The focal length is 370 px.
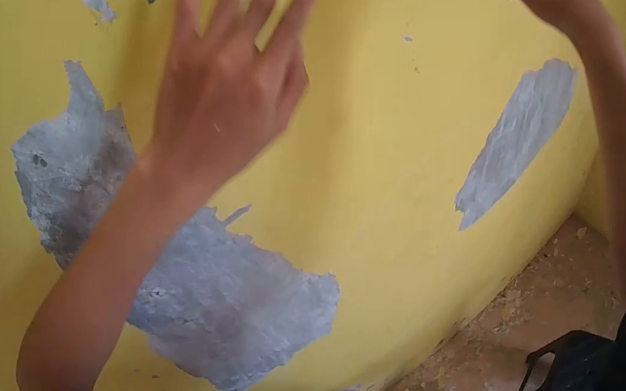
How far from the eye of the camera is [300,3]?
0.667ft

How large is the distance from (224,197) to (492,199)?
66.0 cm

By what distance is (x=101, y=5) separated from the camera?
204 mm

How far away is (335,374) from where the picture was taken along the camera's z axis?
90.2 centimetres

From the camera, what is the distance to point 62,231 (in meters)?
0.29

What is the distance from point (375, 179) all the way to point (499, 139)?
0.33 meters

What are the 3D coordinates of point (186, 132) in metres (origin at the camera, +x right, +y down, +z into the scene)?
(-0.075, -0.036, 0.206)

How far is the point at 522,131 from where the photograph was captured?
69.9 cm

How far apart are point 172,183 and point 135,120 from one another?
91 millimetres

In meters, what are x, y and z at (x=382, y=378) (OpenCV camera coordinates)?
(0.256, 0.687, 1.222)

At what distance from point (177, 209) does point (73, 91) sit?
128mm

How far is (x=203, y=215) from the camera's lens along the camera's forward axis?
1.220 ft

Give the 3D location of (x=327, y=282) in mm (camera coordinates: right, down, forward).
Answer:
(24, 142, 584)

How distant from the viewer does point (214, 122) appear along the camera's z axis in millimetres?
203

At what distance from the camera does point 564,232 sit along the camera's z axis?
1.62 metres

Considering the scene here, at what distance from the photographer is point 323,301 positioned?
0.61 m

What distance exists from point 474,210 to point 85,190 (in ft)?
2.41
